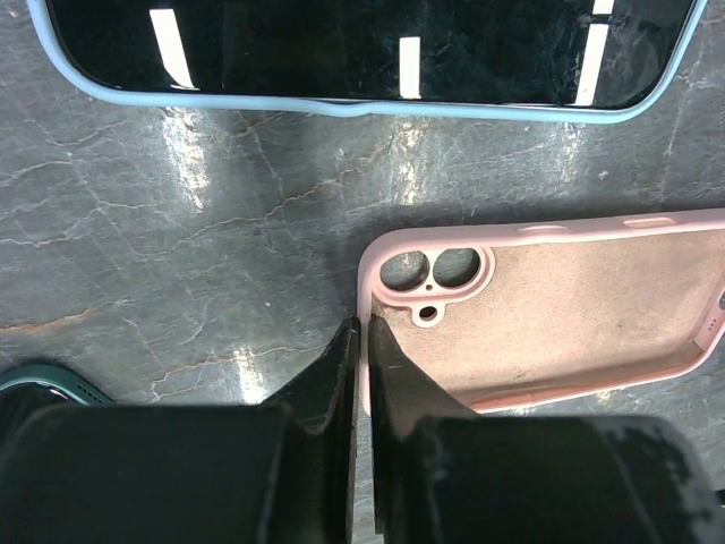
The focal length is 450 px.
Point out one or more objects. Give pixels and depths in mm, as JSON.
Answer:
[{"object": "light blue case", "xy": [374, 47], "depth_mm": 101}]

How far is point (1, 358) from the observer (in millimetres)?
139

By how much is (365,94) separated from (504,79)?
0.04m

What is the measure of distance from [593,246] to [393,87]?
93 millimetres

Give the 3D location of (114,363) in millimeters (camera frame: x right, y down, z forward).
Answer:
(-85, 30, 148)

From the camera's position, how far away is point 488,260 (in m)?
0.15

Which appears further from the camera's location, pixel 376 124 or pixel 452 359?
pixel 452 359

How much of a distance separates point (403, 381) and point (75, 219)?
0.10 m

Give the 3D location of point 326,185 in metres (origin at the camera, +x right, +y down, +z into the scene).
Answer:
(-0.012, -0.026, 0.129)

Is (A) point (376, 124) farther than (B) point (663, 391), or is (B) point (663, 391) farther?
(B) point (663, 391)

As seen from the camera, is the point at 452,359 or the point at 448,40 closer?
the point at 448,40

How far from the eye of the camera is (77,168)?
0.11 m

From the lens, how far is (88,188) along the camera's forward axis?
0.12 metres

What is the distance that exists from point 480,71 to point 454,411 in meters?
0.08

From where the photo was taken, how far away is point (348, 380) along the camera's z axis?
93 mm

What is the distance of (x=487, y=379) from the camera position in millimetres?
180

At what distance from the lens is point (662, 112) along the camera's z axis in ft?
0.45

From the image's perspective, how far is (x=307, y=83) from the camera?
102mm
